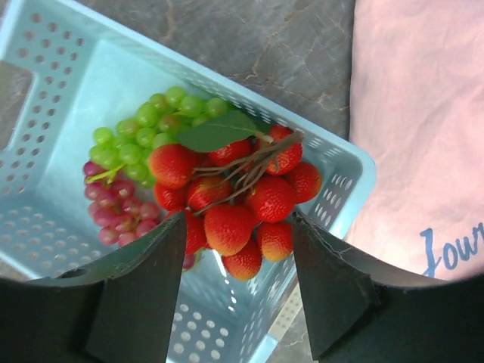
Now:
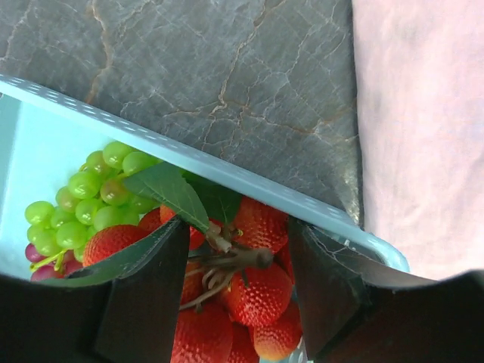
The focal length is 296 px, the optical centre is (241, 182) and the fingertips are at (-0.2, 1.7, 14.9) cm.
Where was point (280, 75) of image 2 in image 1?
[299, 58]
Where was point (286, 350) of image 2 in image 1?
[285, 250]
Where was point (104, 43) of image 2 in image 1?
[169, 17]
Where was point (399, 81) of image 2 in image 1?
[380, 68]
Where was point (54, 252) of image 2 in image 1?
[112, 167]
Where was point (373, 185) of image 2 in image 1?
[357, 137]
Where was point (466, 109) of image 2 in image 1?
[419, 89]
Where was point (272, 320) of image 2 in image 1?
[281, 216]
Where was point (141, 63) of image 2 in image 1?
[196, 36]
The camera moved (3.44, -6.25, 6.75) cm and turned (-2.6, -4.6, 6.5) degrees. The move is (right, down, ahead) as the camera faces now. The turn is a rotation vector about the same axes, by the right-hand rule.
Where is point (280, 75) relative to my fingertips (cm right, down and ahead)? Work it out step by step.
Match in image 1: (299, 58)
Lens distortion: small
Without the rotation = (299, 58) rotated by (2.6, 4.6, -6.5) degrees = (310, 32)
Disparity in y = 32 − 75 = -43 px
Pixels from centre = 32 − 182 = -150 px
Depth = (focal length × move down − pixels from centre × move ahead) ÷ disparity = (296 × (-6.25) − (-150) × 6.75) ÷ (-43) = (-1850 − (-1012.5)) ÷ (-43) = -837.5 ÷ (-43) = 19.5 cm
Right of the camera = (x − centre x) × depth ÷ focal length = (280 − 241) × 19.5 ÷ 296 = 2.6 cm
Down from the camera = (y − centre y) × depth ÷ focal length = (75 − 182) × 19.5 ÷ 296 = -7.0 cm
Offset = (right, down, depth) − fingertips = (2.6, -7.0, 19.5) − (-0.2, 1.7, 14.9) = (2.8, -8.7, 4.6) cm
If I closed now, would that point be between the fingertips? no
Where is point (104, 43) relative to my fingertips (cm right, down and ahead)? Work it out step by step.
Match in image 1: (169, 17)
Lens distortion: small
Without the rotation = (169, 17) rotated by (2.6, 4.6, -6.5) degrees = (173, 10)
Disparity in x = 173 − 104 = 69 px
Pixels from centre = 173 − 241 = -68 px
Depth = (focal length × move right − pixels from centre × move ahead) ÷ disparity = (296 × 3.44 − (-68) × 6.75) ÷ 69 = (1018.24 − (-459)) ÷ 69 = 1477.24 ÷ 69 = 21.4 cm
Right of the camera ≈ -10.0 cm
Down from the camera ≈ -10.2 cm
Offset = (right, down, depth) − fingertips = (-10.0, -10.2, 21.4) − (-0.2, 1.7, 14.9) = (-9.8, -11.9, 6.5) cm
If I closed now, would that point be between the fingertips? no
